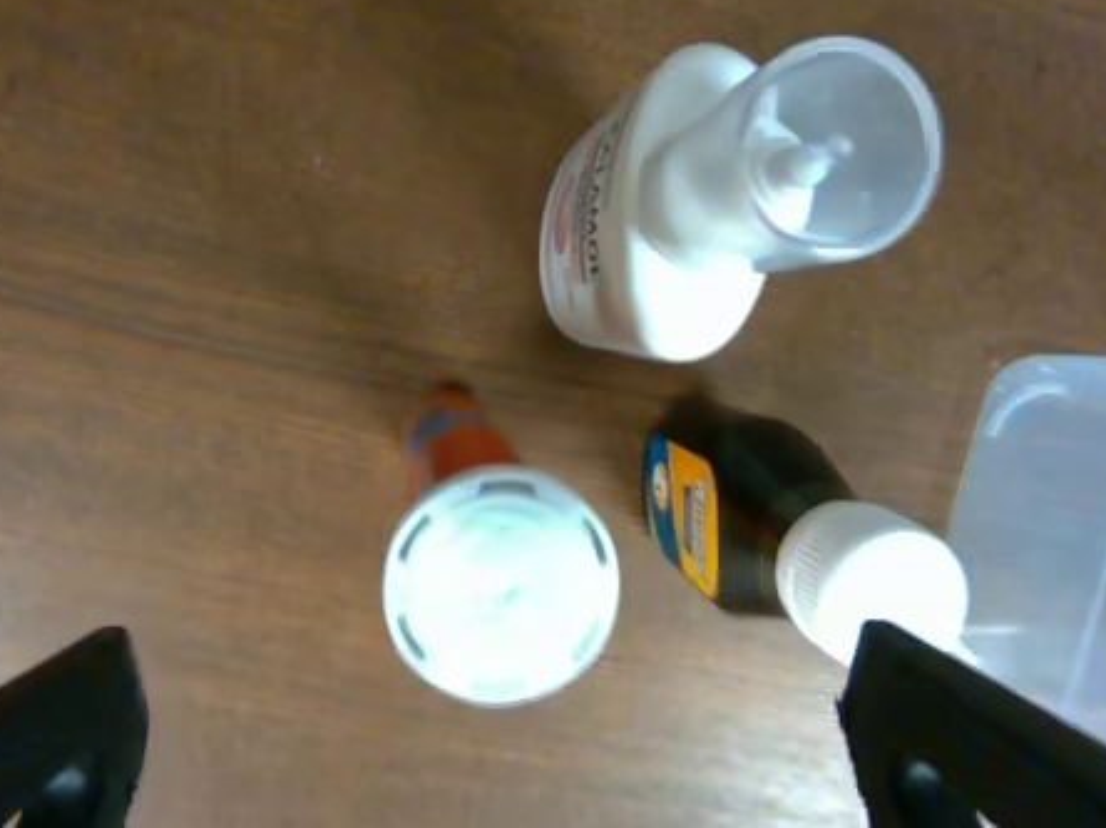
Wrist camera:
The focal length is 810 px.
Check whether the width of the white cap near (x=503, y=575) is under 6 cm.
=> yes
Tell me the distance between the camera and the white bottle near (x=756, y=170).
=> approx. 10.7 cm
Give the depth of the white cap near (x=503, y=575) relative to the camera.
=> approx. 11.6 cm
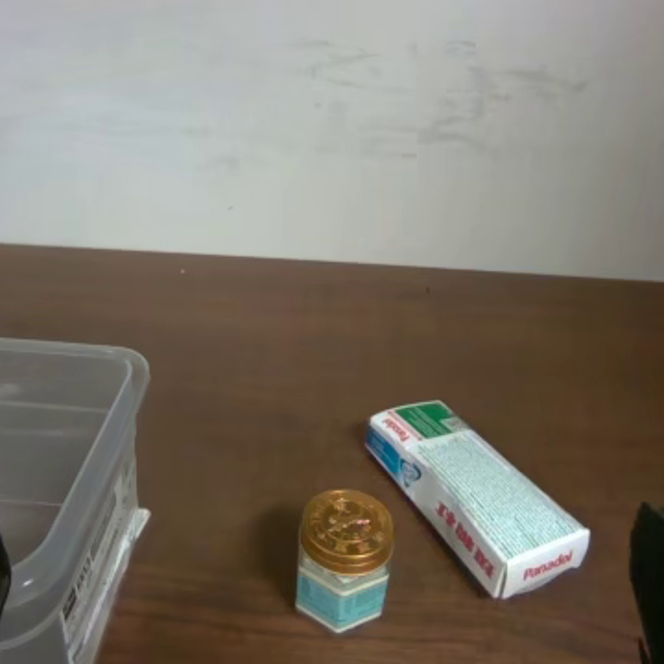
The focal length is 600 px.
Check whether the width of the small gold-lidded jar near (x=345, y=532) is under 2 cm.
=> no
Tell me the distance between the camera and the small gold-lidded jar near (x=345, y=532).
=> approx. 24.9 cm
